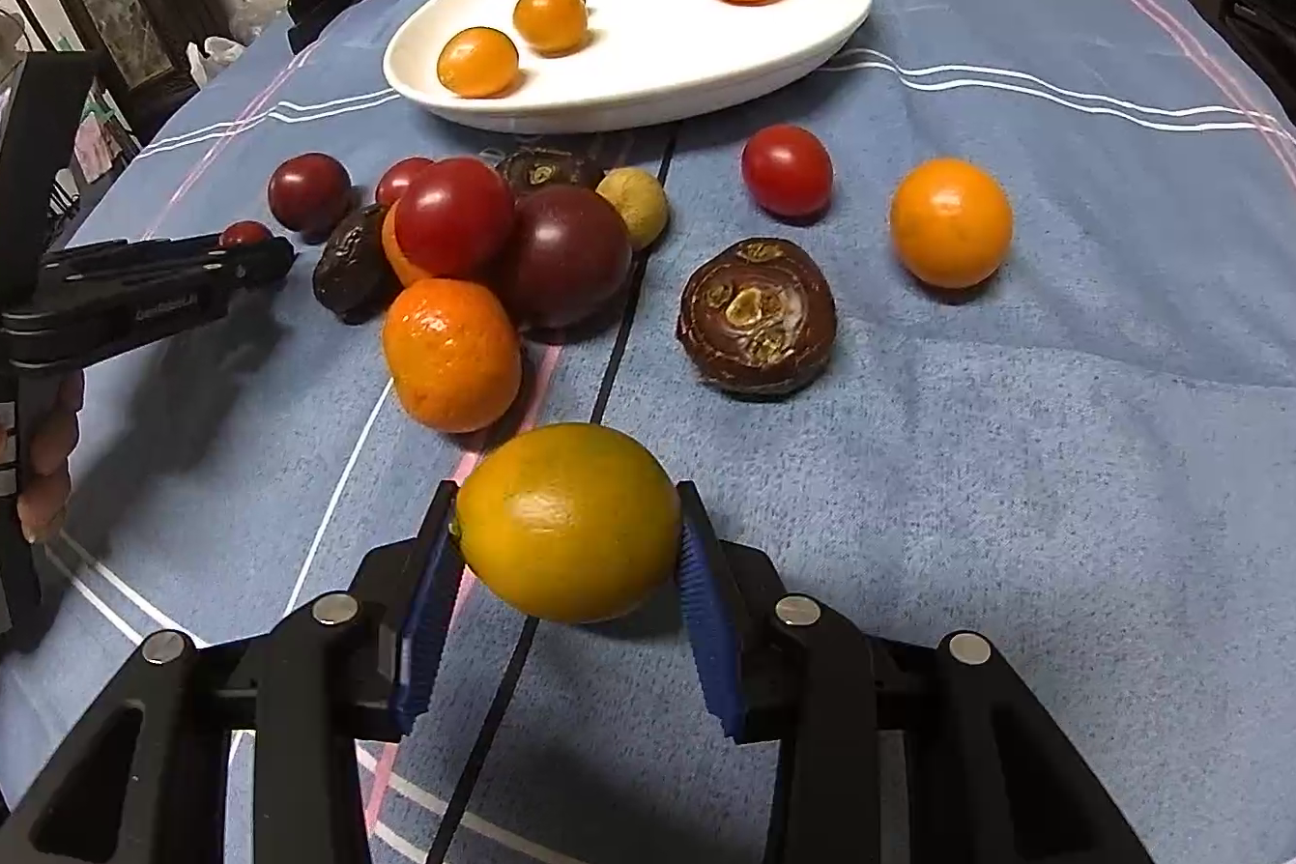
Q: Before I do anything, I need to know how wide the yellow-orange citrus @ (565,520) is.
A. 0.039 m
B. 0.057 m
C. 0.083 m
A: A
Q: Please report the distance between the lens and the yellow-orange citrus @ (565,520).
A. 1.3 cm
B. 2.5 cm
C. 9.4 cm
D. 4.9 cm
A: C
